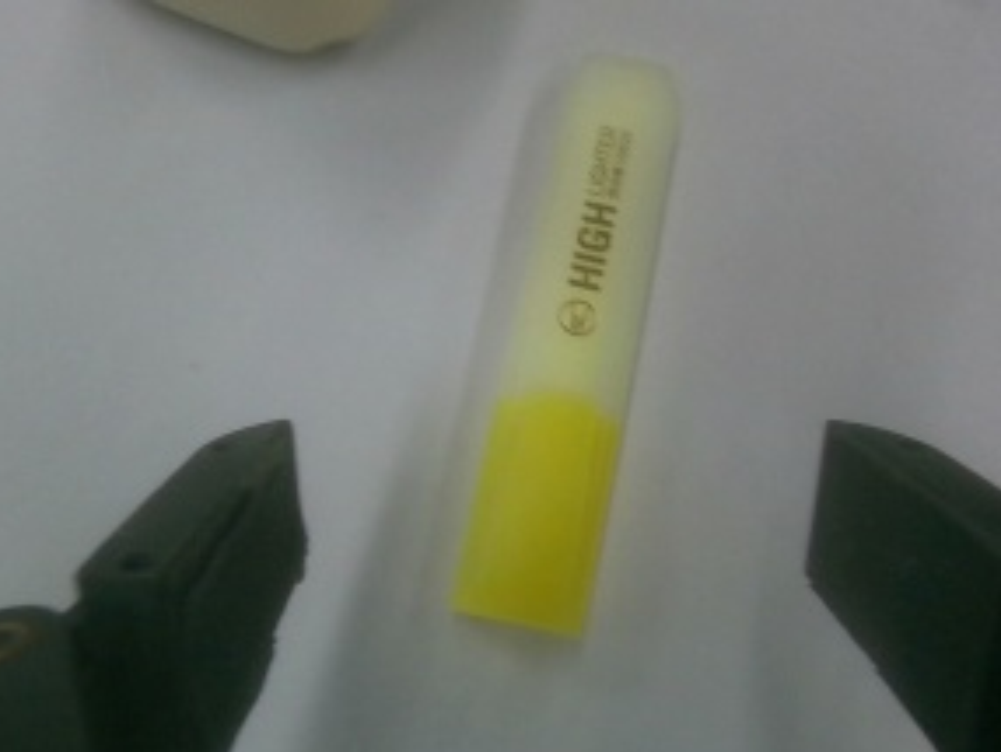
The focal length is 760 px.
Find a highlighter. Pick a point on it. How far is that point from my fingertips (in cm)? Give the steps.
Where the fingertips would meet: pixel (553, 463), depth ≈ 11.2 cm
Highlighter: pixel (565, 351), depth ≈ 13.9 cm
Forward = object depth − fingertip depth = 13.9 − 11.2 = 2.7 cm
Right of the fingertips ≈ 0.5 cm
Down from the fingertips ≈ -1.9 cm
Distance = √(forward² + right² + down²) = √(2.7² + 0.5² + (-1.9)²) = 3.3 cm
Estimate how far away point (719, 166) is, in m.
0.168
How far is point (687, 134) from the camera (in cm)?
17.0
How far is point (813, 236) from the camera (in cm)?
16.4
